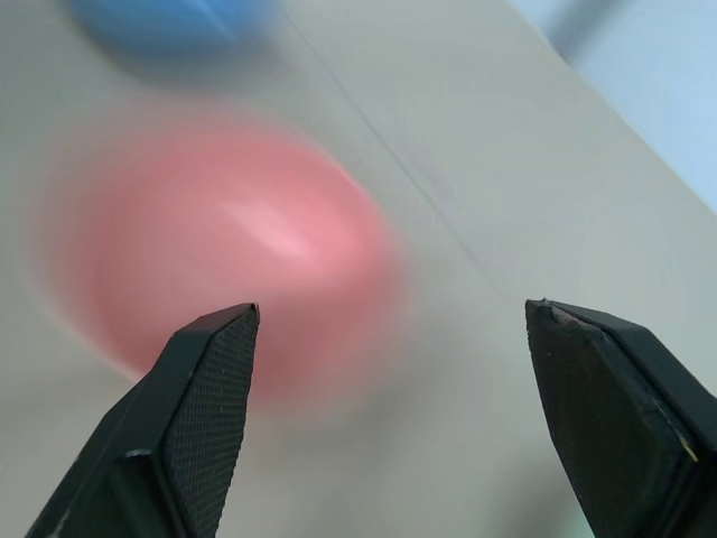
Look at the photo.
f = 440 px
What depth would a depth sensor at the camera report for the surface at x=636, y=343? Round it.
~7cm
Which lies at a shorter distance from the camera: the surface at x=327, y=82 or the surface at x=198, y=488?
the surface at x=198, y=488
From the camera, how far is the surface at x=231, y=333? Round it.
~8cm
How far away from the viewer does the surface at x=587, y=399 sit? Round it.
~7cm
So how far away from us is the surface at x=670, y=381 in this picture? Round it.
~6cm
Depth estimate for the surface at x=595, y=406, please. Round it.
~7cm
